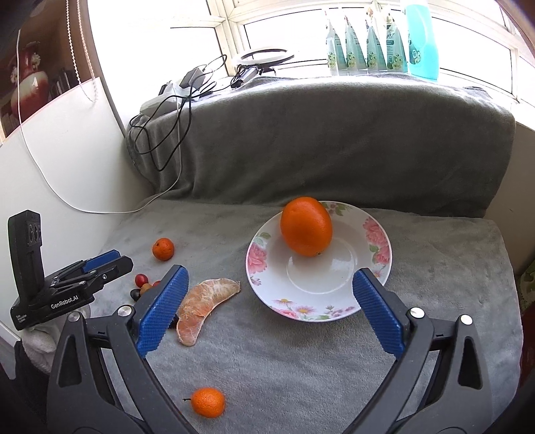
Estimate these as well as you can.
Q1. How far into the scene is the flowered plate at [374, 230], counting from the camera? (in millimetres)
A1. about 243 millimetres

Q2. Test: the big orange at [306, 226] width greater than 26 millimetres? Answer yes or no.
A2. yes

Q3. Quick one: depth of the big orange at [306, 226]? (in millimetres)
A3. about 239 millimetres

